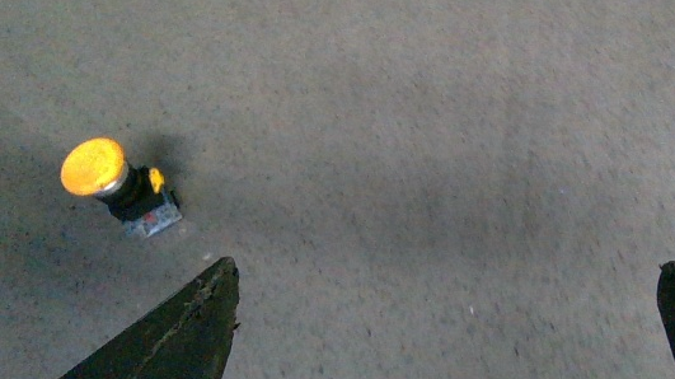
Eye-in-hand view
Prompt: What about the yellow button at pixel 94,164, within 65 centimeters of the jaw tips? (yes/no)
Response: yes

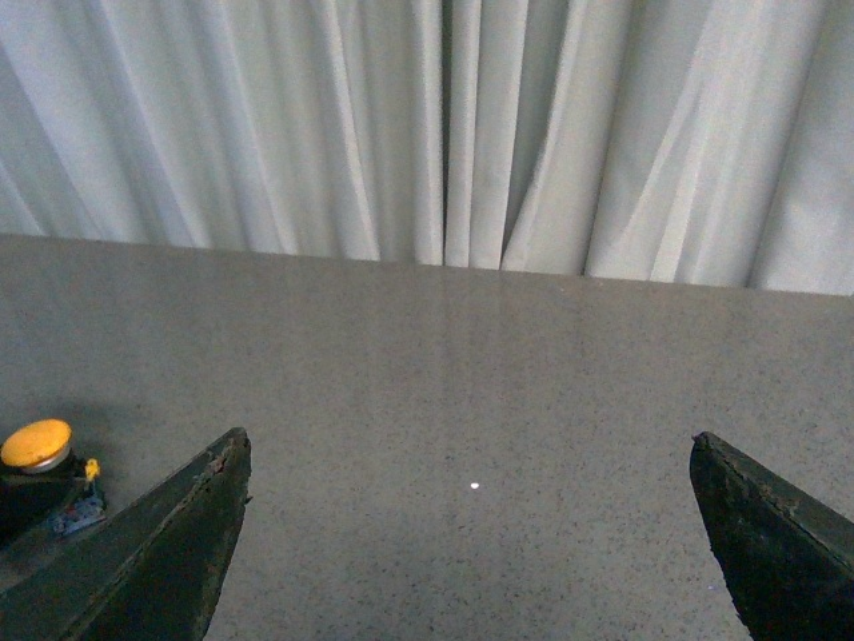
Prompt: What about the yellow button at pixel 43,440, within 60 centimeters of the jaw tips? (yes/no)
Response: yes

